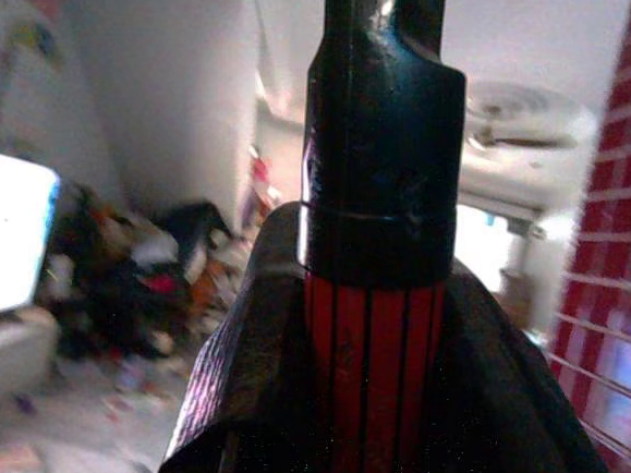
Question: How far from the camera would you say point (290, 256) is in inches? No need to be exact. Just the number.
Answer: 3

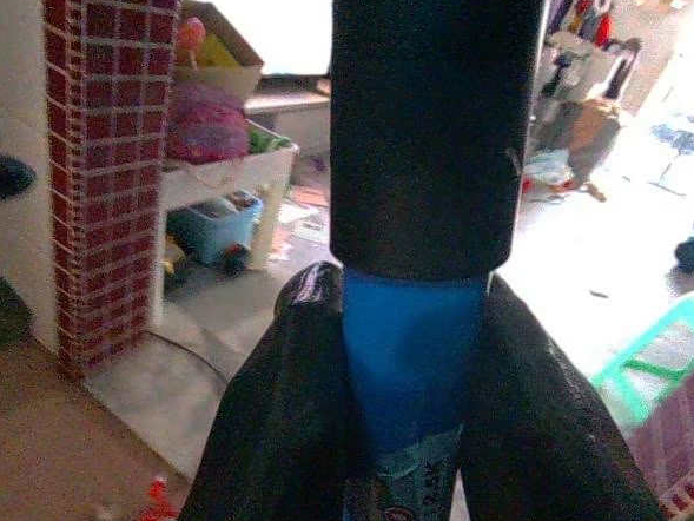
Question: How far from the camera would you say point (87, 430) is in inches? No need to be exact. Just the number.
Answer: 34

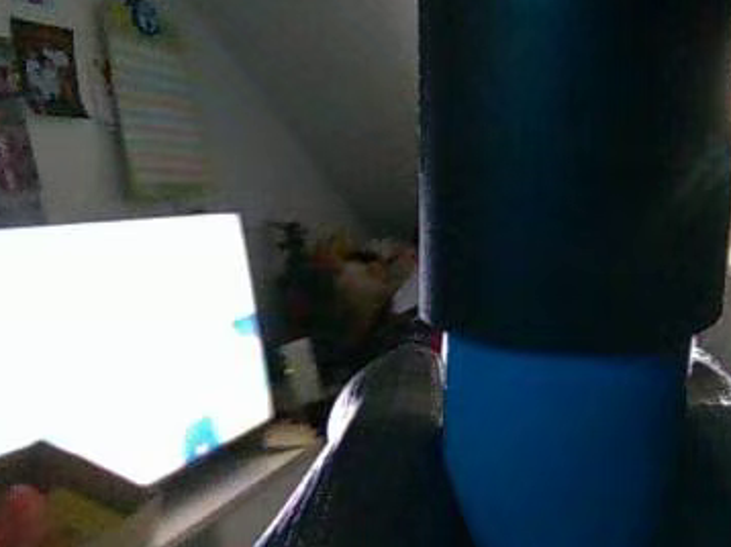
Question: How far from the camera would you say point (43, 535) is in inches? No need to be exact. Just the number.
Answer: 46

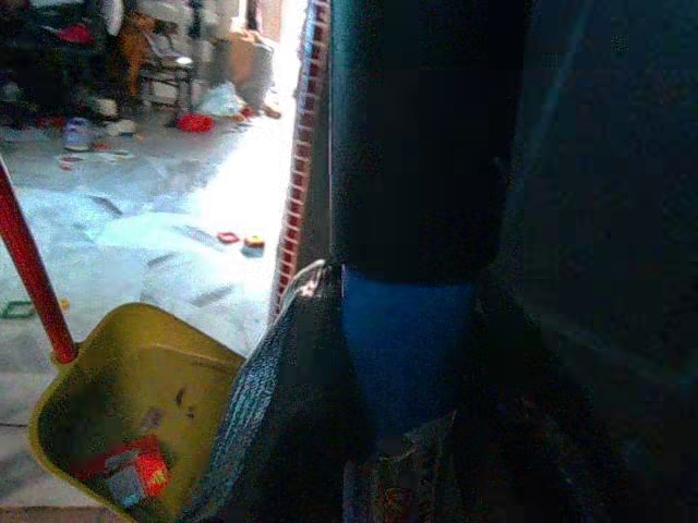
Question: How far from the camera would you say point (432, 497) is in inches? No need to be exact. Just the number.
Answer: 3

